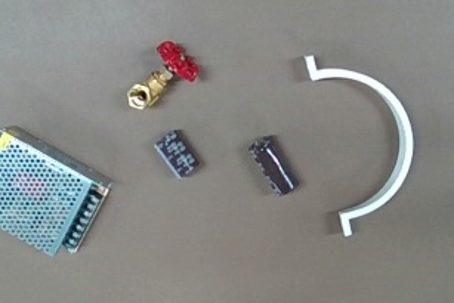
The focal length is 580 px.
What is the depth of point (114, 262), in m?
0.66
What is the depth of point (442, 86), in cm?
61.4
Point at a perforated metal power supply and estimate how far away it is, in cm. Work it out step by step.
Pixel: (37, 194)
Opposite edges: (15, 235), (60, 152)
Size in the image = sqrt((60 - 15)^2 + (235 - 152)^2) = 94 px
Actual size: about 10.6 cm
Depth = focal length * actual size / size in the image = 580 * 10.6 / 94 = 65.4 cm
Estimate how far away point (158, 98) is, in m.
0.63
